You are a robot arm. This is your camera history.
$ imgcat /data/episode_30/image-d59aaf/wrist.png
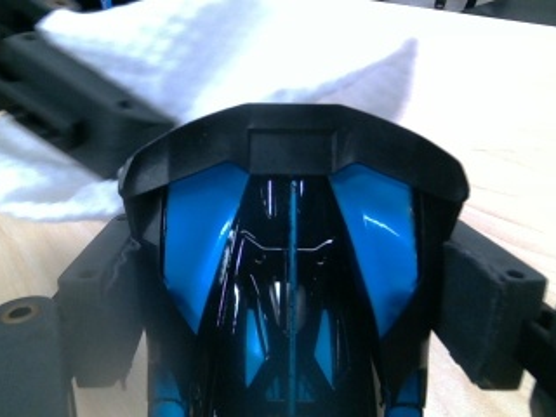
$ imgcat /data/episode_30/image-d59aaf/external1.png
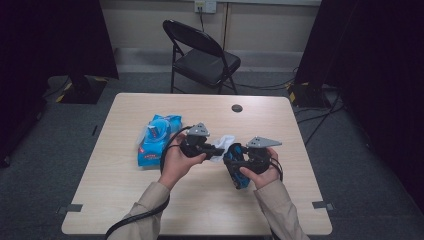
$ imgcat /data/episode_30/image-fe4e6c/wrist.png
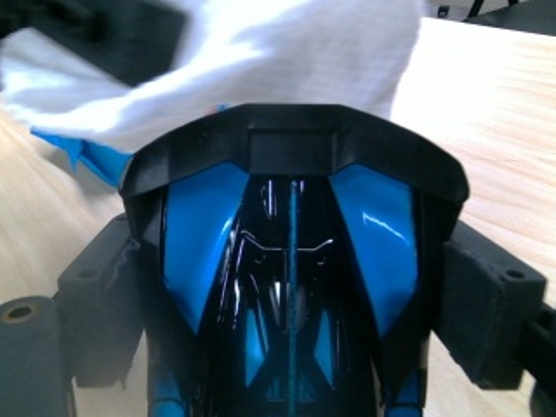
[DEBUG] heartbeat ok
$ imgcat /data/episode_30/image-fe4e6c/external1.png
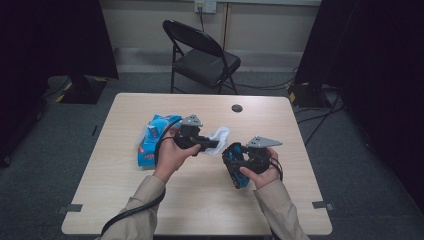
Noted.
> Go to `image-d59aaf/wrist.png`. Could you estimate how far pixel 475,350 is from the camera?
72 mm
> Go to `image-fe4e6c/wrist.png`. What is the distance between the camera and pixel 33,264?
239 mm
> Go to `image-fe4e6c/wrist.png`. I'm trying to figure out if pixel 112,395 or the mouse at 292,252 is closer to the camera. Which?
the mouse at 292,252
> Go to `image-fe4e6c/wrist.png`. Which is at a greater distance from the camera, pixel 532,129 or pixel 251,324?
pixel 532,129
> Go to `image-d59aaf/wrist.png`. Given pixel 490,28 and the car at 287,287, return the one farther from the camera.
pixel 490,28
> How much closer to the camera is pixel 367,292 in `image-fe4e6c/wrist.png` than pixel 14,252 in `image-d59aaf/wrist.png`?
170 mm
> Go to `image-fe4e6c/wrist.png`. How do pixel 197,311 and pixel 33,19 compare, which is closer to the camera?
pixel 197,311
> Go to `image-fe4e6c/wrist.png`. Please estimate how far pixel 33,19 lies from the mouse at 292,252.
91 mm
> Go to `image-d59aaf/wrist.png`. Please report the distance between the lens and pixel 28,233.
255 mm
